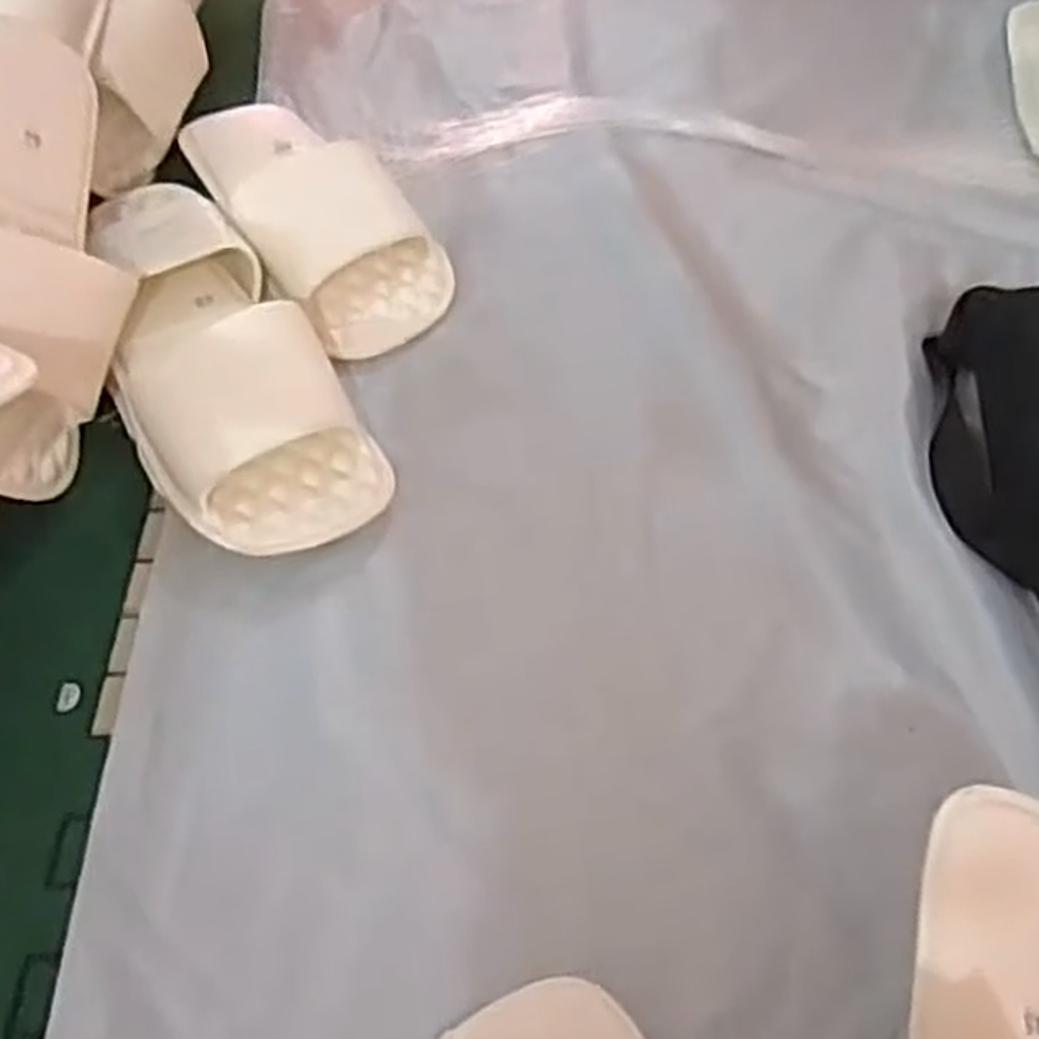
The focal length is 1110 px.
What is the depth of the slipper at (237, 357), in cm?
57.2
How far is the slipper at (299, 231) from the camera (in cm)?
64.9
